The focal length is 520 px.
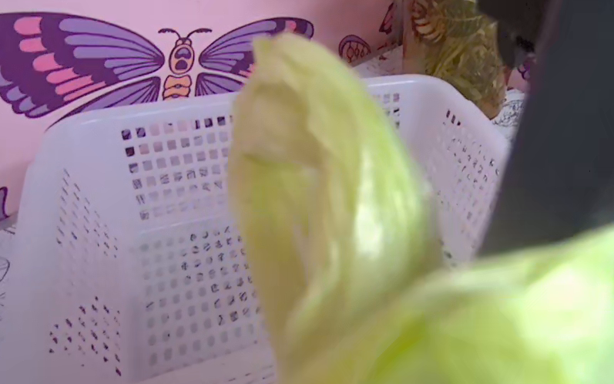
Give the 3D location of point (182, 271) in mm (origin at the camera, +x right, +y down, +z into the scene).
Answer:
(-95, 61, 484)

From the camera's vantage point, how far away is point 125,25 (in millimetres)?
573

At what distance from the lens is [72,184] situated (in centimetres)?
44.8

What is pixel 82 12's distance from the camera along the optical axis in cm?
54.1

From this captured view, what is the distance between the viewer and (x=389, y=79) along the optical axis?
20.36 inches

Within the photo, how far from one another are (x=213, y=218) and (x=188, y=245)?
0.03m

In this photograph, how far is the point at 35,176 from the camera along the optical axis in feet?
1.37

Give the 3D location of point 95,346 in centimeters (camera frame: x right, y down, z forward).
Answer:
(-13.0, 9.4, 39.8)

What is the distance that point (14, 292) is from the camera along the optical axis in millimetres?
341

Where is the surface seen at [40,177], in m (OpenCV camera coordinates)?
(-0.171, -0.010, 0.418)

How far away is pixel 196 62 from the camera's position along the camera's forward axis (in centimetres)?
64.1

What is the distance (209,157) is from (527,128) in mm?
472

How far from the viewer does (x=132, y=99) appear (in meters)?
0.61

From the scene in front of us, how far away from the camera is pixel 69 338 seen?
35.5cm
